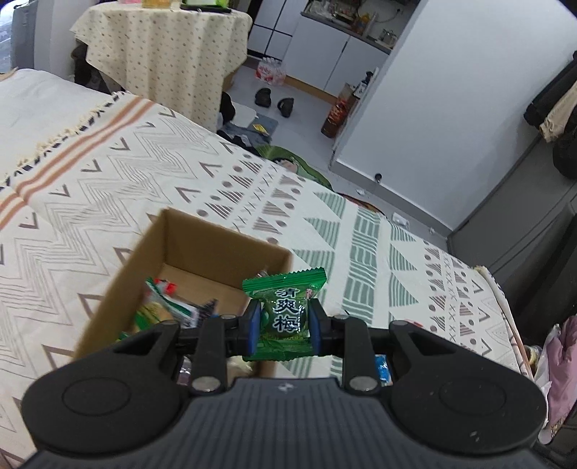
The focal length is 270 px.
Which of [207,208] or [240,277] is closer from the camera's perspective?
[240,277]

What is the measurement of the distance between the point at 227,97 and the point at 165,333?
5.186 feet

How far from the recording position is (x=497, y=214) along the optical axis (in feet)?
3.760

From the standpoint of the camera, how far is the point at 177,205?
1.338 feet

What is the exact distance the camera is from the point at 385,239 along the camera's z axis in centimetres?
51.9

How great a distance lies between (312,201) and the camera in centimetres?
51.9

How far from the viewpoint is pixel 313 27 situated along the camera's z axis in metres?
1.850

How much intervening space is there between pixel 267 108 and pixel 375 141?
2.878 ft

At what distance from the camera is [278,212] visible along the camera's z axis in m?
0.467

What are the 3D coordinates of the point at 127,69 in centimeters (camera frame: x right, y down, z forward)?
(-41.9, -45.7, 51.4)

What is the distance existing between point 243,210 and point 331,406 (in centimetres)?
41.3

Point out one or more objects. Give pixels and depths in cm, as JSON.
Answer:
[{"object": "open cardboard box", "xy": [152, 260], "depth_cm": 27.3}, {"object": "cloth-covered table", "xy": [162, 47], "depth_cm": 51.4}, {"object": "patterned blanket", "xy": [108, 188], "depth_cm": 37.2}, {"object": "white cabinet", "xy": [358, 67], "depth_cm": 199.8}, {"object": "green candy packet", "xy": [285, 314], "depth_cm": 14.0}]

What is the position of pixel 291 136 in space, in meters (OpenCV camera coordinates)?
(0.047, -0.660, 1.624)

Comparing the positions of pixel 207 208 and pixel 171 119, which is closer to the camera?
pixel 207 208

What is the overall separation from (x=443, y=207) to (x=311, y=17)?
1.965m

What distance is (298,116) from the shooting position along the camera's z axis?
185.8 centimetres

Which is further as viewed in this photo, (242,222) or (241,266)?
(242,222)

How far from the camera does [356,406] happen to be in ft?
0.166
